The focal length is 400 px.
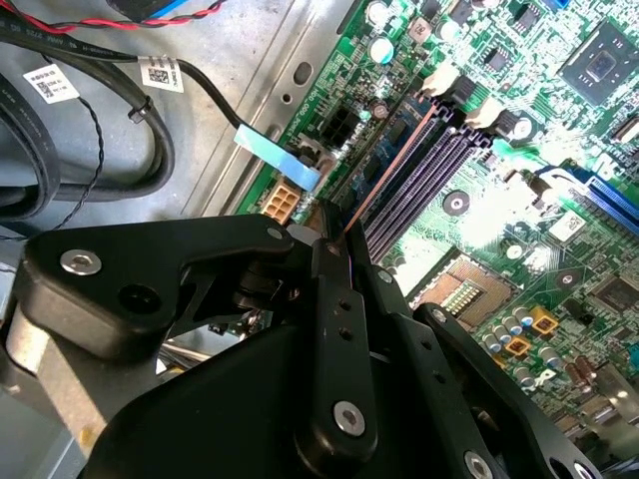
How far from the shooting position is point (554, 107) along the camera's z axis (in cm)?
15.6

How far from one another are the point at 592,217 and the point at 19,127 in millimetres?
236

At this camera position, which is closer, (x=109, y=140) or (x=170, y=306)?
(x=170, y=306)

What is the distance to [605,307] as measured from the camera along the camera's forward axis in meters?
0.205

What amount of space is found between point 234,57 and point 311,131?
4.4 cm

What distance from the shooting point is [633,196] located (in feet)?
0.571

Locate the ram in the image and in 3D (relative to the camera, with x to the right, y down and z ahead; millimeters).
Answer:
(388,172), at (25, -24, 142)

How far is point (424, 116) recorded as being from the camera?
0.135 metres

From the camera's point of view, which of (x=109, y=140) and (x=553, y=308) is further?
(x=553, y=308)

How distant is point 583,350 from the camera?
0.726 ft

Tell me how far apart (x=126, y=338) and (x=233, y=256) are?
0.036 meters

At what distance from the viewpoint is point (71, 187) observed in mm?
171

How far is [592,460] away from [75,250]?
28.1cm

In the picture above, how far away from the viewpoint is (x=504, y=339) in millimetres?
207

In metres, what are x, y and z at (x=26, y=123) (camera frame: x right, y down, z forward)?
(-0.104, -0.041, 0.139)

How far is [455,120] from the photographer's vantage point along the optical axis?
150 mm

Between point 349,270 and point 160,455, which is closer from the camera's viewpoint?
point 160,455

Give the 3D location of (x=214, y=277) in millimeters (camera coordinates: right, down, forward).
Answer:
(-25, 10, 96)
